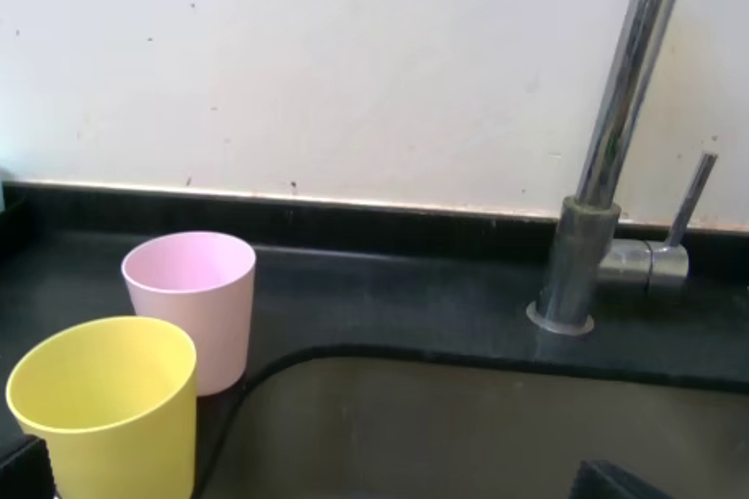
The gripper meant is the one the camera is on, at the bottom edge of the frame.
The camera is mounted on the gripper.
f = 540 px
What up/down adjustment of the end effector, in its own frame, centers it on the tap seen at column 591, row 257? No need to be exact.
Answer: 0.08 metres down
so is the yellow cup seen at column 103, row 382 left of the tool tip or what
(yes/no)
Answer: yes
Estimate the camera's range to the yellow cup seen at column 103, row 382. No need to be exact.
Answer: 0.26 metres
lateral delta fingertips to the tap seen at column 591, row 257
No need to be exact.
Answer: 0.19 metres to the right
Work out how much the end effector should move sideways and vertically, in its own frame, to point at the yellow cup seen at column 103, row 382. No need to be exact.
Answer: 0.10 metres to the left, then 0.09 metres down
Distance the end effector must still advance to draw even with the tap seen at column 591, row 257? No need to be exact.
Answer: 0.27 metres
